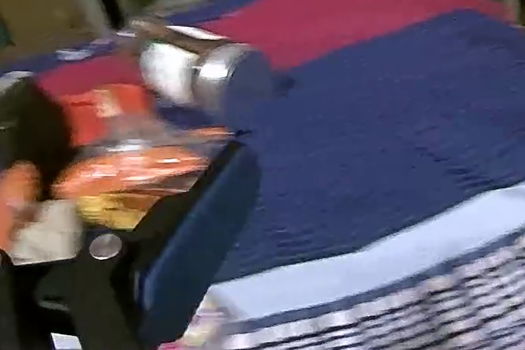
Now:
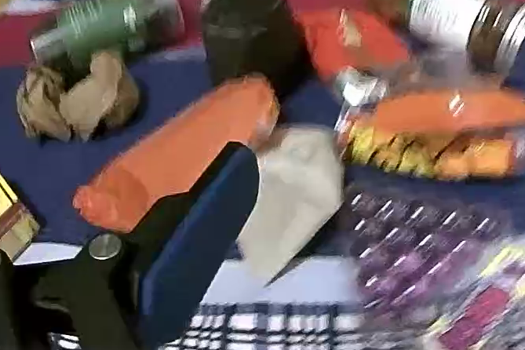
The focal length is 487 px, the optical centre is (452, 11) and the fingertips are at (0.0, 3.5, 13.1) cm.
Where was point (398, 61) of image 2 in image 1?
[140, 125]
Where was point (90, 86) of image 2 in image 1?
out of view
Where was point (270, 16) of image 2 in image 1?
[23, 107]
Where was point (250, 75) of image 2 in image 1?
[17, 163]
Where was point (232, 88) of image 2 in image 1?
[8, 174]
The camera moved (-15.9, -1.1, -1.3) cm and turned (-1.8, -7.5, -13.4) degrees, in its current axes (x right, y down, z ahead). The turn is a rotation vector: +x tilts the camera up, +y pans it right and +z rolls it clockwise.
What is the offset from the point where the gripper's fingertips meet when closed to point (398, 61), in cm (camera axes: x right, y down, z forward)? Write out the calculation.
Match in image 1: (140, 125)
Lens distortion: too large to triangulate
Depth ~ 32.4 cm
Right of the camera = (x - centre x) * depth / focal length = (398 - 452) * 32.4 / 487 = -3.6 cm
Down from the camera = (y - centre y) * depth / focal length = (61 - 11) * 32.4 / 487 = 3.3 cm
From the fingertips = (right, down, depth) - fingertips = (-3.6, 3.3, 32.4) - (0.0, 3.5, 13.1) = (-3.6, -0.2, 19.3) cm
Between the fingers? no
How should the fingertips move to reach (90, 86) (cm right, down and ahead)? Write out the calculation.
Match in image 1: out of view, so can't triangulate
Depth ~ 25.1 cm
Right of the camera ~ -23.7 cm
Down from the camera ~ 4.9 cm
From the fingertips = (right, down, depth) - fingertips = (-23.7, 4.9, 25.1) - (0.0, 3.5, 13.1) = (-23.7, 1.4, 12.0) cm
Between the fingers? no
